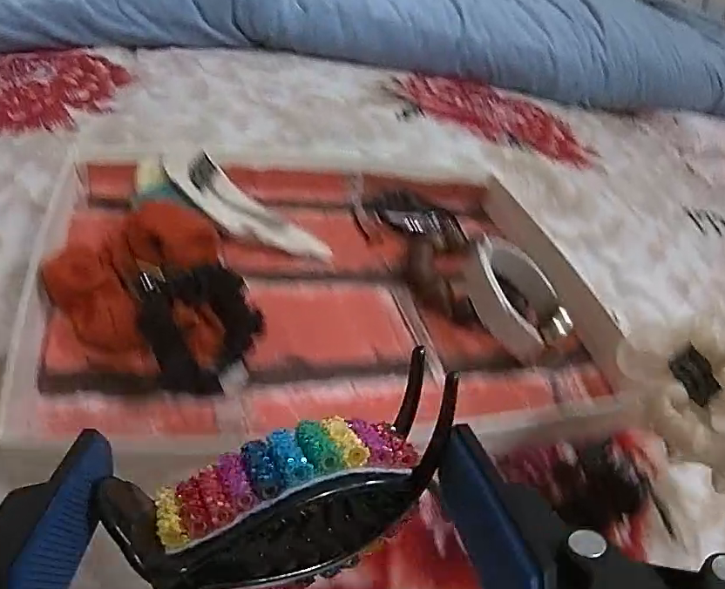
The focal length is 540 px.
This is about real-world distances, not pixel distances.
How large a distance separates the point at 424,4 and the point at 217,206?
579 mm

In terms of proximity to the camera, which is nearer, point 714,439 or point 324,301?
point 714,439

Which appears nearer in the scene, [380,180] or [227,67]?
[380,180]

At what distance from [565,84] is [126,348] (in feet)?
2.652

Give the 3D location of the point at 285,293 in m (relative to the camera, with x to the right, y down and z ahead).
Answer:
(-0.044, -0.001, 0.309)

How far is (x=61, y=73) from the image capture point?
508 millimetres

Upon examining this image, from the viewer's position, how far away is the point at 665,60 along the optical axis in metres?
0.797

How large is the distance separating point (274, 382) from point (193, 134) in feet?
0.931

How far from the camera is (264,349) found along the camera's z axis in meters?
0.272

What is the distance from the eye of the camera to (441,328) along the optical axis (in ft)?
1.050

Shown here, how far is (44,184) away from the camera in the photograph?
13.30 inches

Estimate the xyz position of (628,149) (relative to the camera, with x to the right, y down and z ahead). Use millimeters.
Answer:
(419, -219, 742)

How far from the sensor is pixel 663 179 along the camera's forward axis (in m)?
0.679

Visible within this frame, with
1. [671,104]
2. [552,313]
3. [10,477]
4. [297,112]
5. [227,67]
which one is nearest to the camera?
[10,477]

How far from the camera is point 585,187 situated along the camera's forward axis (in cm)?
53.4

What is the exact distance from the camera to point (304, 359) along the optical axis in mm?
274

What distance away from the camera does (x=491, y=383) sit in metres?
0.295

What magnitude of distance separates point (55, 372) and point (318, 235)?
0.643ft

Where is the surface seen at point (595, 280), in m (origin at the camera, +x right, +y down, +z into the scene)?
(0.197, -0.012, 0.423)

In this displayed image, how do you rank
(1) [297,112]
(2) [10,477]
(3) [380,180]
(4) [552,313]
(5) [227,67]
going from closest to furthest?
(2) [10,477] → (4) [552,313] → (3) [380,180] → (1) [297,112] → (5) [227,67]

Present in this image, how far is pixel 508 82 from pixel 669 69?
0.342 meters

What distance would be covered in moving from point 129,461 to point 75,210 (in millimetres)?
214

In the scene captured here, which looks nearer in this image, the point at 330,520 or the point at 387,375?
the point at 330,520
